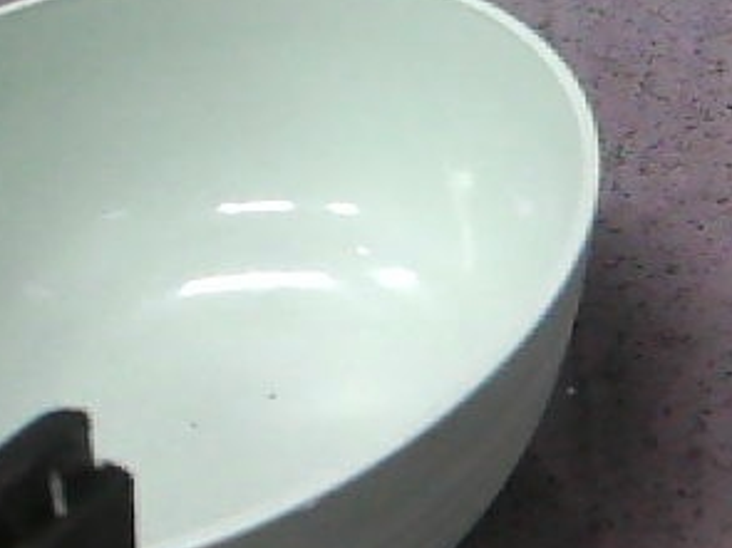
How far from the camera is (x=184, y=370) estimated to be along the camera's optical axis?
347mm

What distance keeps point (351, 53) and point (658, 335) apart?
11.6 centimetres

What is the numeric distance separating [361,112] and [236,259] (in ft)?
0.19

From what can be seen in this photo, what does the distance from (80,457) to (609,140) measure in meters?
0.33

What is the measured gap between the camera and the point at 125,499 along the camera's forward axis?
121mm

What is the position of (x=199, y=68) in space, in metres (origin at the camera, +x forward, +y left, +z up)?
(0.347, 0.047, 0.058)

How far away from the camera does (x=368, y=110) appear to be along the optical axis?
1.113 feet

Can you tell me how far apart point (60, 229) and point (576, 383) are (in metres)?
0.15

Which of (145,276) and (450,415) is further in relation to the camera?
(145,276)

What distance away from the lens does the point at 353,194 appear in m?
0.35

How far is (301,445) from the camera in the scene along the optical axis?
0.32 m

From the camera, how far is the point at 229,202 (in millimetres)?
364

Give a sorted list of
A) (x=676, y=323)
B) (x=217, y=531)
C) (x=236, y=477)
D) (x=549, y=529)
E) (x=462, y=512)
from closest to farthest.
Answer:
(x=217, y=531)
(x=462, y=512)
(x=549, y=529)
(x=236, y=477)
(x=676, y=323)

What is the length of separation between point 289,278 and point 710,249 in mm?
126

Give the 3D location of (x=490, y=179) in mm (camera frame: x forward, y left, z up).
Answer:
(314, -32, 24)

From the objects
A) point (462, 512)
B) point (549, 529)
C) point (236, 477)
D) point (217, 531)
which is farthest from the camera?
point (236, 477)

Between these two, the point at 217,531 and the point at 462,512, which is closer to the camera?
the point at 217,531

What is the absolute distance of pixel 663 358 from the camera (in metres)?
0.33

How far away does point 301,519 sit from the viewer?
194 mm

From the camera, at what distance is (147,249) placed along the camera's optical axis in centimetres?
36.2

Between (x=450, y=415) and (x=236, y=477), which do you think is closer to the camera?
(x=450, y=415)

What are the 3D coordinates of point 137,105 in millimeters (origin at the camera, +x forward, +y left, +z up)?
(350, 64, 48)

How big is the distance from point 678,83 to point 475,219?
0.15 m
